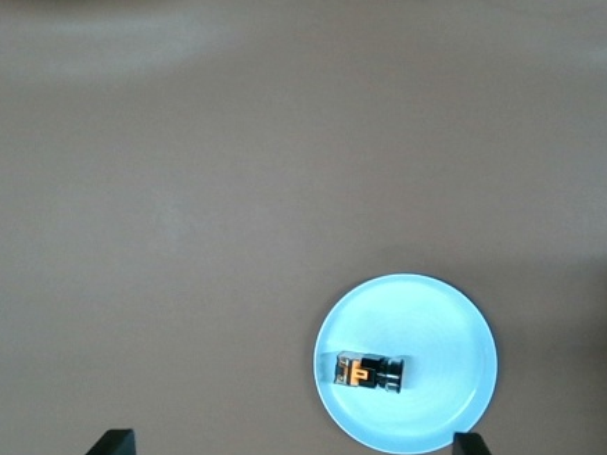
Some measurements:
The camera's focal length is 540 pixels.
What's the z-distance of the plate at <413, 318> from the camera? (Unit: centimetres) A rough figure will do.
Approximately 56 centimetres
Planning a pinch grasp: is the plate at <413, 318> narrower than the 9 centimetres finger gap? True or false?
False
